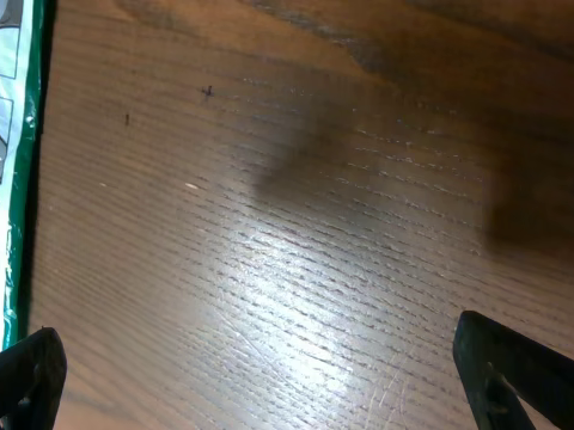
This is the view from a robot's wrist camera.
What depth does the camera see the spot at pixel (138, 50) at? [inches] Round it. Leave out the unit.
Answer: 5
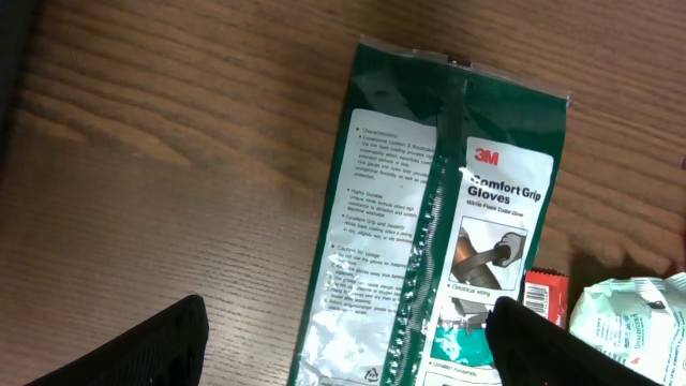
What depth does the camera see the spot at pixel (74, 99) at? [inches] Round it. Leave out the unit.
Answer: 8
